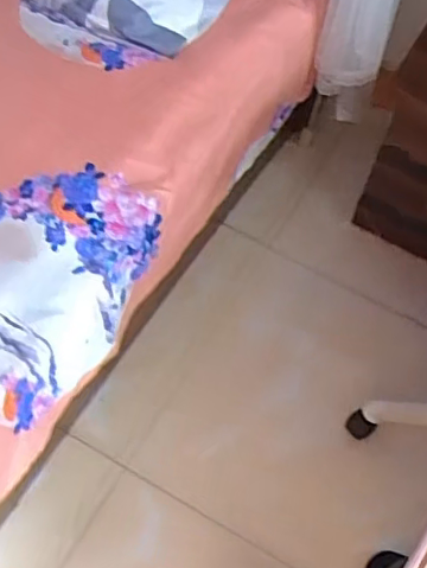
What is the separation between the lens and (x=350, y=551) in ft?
3.985

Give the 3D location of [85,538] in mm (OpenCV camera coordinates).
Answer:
(-225, 452, 1201)

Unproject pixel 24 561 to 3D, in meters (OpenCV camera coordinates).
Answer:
(-0.322, 0.474, 1.163)

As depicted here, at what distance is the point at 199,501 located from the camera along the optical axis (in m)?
1.266

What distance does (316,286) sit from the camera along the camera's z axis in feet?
5.055

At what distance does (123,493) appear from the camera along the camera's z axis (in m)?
1.238

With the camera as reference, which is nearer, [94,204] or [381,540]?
[94,204]

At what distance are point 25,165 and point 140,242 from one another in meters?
0.258

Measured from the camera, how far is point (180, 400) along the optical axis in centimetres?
137.9

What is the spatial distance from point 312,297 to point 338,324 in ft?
0.279

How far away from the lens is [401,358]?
1.479 meters

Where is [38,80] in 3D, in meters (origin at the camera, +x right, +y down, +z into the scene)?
(-0.290, -0.339, 1.120)

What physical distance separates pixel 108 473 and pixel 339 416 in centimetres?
49.0

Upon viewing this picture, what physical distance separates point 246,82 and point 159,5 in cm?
19.4

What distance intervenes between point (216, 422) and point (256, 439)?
0.089 m

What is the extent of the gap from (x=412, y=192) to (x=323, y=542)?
0.721 metres

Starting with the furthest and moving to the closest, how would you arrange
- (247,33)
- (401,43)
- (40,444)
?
(401,43) → (247,33) → (40,444)

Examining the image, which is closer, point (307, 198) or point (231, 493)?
point (231, 493)

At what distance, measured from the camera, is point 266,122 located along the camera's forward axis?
128.5 cm

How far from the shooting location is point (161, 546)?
1214mm

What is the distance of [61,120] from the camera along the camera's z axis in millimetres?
1117

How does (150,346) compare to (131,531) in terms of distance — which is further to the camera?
(150,346)

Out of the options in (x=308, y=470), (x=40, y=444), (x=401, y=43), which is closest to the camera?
(x=40, y=444)
